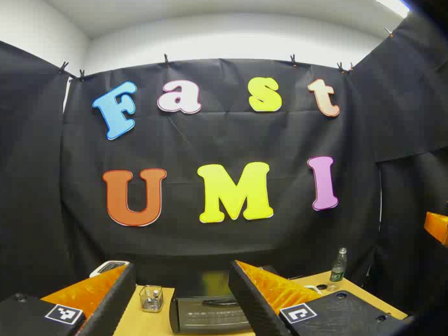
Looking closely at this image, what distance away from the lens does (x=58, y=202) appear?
70.3 cm

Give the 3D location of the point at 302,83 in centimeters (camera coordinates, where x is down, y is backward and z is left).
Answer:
(-53.7, -103.0, -47.2)

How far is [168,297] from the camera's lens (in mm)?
631

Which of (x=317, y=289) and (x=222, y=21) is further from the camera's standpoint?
(x=222, y=21)

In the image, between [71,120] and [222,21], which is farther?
[222,21]

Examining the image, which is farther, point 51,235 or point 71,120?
point 71,120

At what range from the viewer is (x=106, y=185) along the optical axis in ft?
2.692

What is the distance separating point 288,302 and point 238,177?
815 mm

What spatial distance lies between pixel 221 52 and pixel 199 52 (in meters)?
0.131

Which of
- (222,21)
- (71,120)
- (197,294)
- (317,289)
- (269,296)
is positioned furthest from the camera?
(222,21)

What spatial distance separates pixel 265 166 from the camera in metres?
0.918

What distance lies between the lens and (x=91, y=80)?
0.880 meters

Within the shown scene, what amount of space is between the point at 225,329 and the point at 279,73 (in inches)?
51.89

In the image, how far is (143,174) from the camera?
85.7cm

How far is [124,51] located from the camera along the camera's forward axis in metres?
1.195

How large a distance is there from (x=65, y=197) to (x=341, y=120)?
1477 millimetres

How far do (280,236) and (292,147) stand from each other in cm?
46.2

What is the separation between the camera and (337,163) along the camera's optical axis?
921 mm

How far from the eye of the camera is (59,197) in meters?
0.717

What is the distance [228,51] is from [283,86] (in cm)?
41.2

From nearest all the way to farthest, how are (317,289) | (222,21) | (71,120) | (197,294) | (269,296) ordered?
(269,296), (197,294), (317,289), (71,120), (222,21)

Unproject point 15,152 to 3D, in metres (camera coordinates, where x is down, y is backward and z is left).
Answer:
(-0.089, -0.508, 0.830)

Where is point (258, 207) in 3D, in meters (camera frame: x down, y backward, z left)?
(0.191, -0.867, -0.153)
